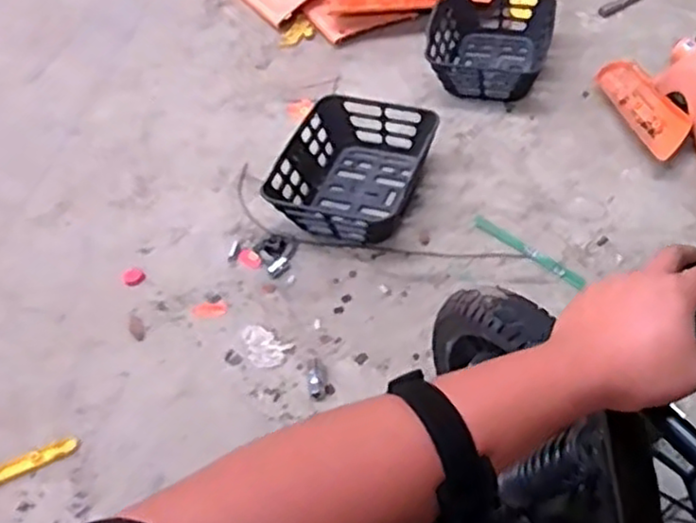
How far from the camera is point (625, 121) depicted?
5.184 feet

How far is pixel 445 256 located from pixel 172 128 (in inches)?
30.62

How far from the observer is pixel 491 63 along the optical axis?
1790 mm

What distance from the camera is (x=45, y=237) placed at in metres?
1.59

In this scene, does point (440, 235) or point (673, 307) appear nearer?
point (673, 307)

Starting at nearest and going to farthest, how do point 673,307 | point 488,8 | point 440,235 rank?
point 673,307 < point 440,235 < point 488,8

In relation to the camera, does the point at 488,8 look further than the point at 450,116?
Yes

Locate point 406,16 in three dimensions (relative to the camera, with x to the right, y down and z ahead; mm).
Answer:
(165, -659, 1910)

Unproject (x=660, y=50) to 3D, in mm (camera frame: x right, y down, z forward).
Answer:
(840, -570, 1784)

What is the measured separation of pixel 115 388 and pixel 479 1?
51.01 inches

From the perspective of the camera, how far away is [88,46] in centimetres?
198.3

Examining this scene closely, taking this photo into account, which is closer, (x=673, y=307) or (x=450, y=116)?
(x=673, y=307)

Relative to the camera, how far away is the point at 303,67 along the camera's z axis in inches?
73.46

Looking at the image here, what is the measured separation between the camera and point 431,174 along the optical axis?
1.54 metres

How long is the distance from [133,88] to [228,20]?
0.35 metres

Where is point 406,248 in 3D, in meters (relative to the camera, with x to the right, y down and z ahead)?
(0.122, -0.026, 1.414)

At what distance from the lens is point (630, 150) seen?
151.5 cm

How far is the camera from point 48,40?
2.05m

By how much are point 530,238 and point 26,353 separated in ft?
3.14

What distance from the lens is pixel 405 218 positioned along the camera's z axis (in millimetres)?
1461

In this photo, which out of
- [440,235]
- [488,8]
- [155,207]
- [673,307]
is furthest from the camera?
[488,8]

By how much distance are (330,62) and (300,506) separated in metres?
1.63

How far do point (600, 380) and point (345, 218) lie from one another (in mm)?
1100
